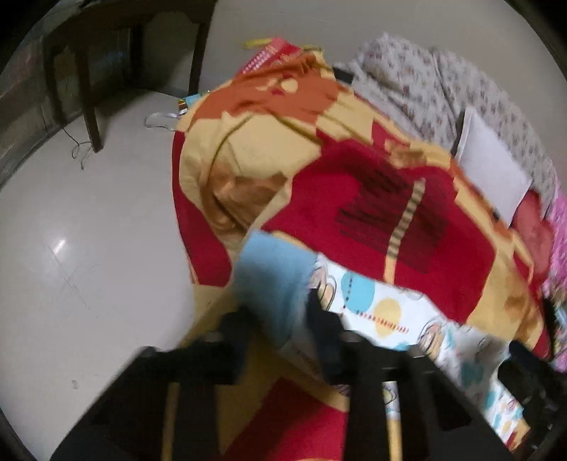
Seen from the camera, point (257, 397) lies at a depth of 99 mm.
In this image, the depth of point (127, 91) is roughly 1135 mm.
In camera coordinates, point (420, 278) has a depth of 169 mm.
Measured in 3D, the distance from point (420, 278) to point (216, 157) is 255 mm.
